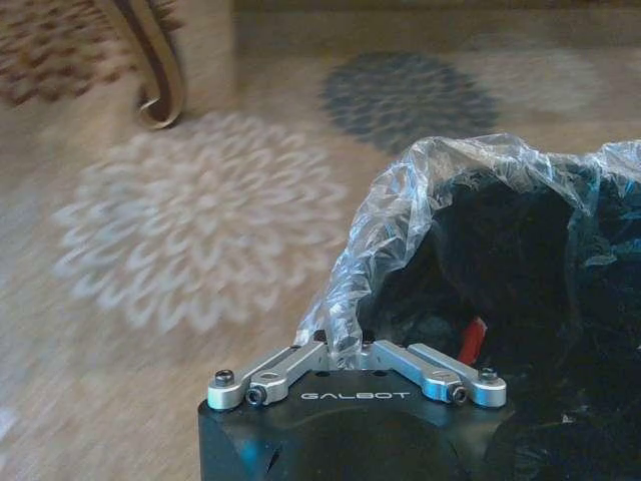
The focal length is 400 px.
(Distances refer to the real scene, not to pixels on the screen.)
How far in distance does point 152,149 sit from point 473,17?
0.920 meters

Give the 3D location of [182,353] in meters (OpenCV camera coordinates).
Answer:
(-0.177, 0.136, 0.498)

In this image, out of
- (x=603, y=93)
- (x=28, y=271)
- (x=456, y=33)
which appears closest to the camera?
(x=28, y=271)

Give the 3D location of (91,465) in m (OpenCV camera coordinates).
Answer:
(-0.249, 0.237, 0.423)

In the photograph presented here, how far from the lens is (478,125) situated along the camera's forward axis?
2.622 ft

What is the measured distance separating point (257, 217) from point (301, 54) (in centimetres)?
48.9

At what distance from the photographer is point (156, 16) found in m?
0.594

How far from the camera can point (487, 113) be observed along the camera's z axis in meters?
0.823

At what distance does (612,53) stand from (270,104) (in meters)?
0.893

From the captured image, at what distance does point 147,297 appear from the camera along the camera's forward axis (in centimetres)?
53.9

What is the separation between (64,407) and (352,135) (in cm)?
61.5

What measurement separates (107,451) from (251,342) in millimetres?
195

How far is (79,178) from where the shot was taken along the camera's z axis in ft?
2.144

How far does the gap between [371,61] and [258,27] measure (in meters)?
0.297

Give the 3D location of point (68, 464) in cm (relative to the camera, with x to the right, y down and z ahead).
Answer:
(-27.3, 23.5, 42.2)

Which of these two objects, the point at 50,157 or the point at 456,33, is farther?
the point at 456,33

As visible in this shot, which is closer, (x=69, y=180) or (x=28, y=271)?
(x=28, y=271)

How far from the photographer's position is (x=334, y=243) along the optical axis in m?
0.611

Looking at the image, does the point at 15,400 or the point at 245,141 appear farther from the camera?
the point at 245,141

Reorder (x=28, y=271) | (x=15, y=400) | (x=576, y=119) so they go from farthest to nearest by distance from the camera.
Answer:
1. (x=576, y=119)
2. (x=28, y=271)
3. (x=15, y=400)

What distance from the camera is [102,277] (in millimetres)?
553

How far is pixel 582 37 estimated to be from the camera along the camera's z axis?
1.039 meters

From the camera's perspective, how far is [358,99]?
0.824 metres
